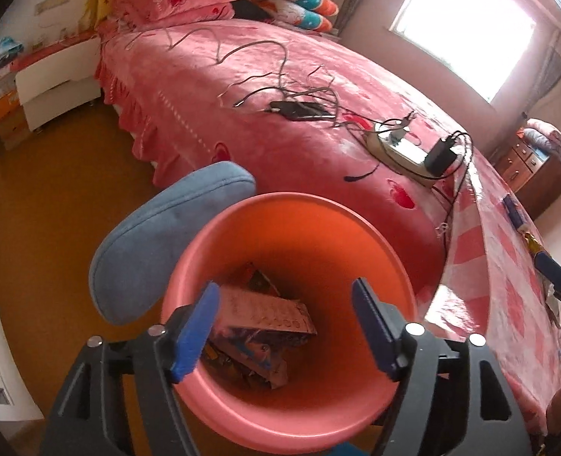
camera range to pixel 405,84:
50.2 in.
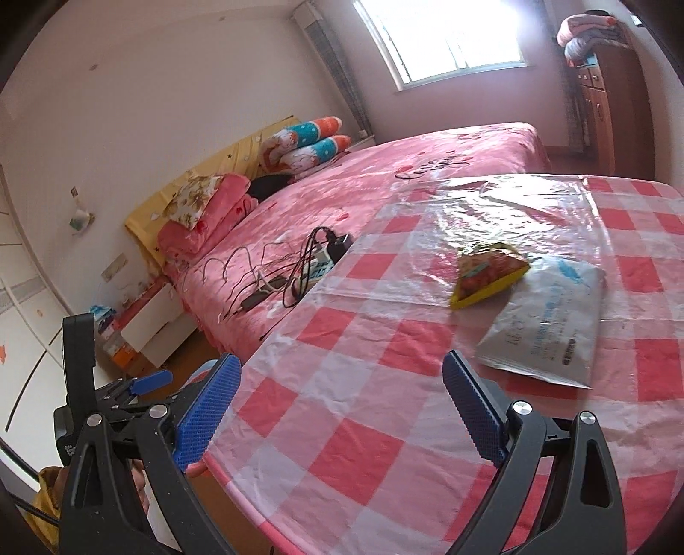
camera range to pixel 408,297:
10.9 in.
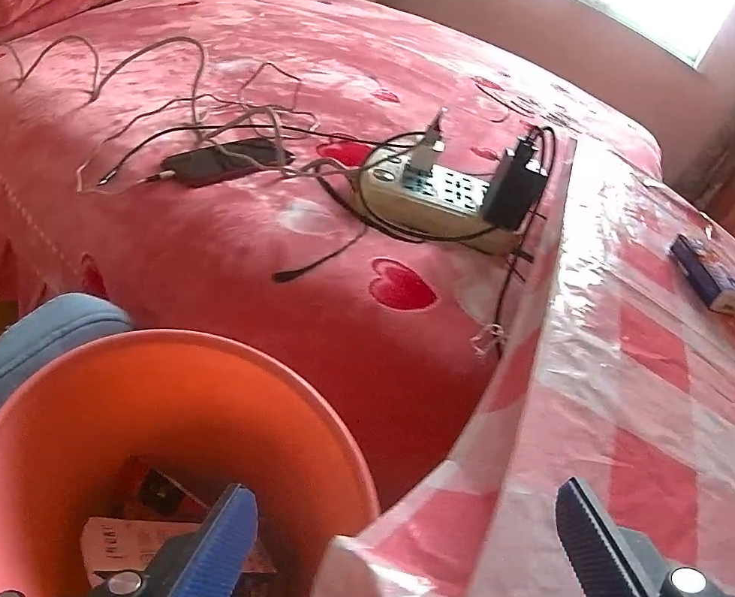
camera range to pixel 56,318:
10.7 in.
